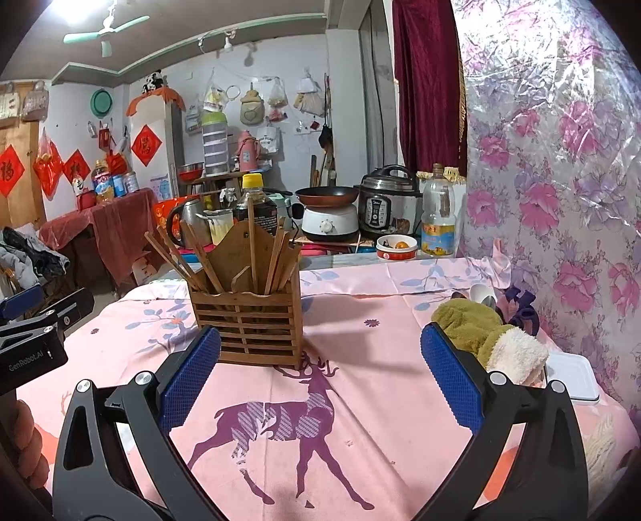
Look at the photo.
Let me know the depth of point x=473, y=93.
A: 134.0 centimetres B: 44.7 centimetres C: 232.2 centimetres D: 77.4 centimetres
B
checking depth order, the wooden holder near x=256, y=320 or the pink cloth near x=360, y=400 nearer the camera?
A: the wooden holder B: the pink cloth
B
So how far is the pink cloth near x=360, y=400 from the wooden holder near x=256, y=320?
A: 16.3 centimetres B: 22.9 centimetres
A
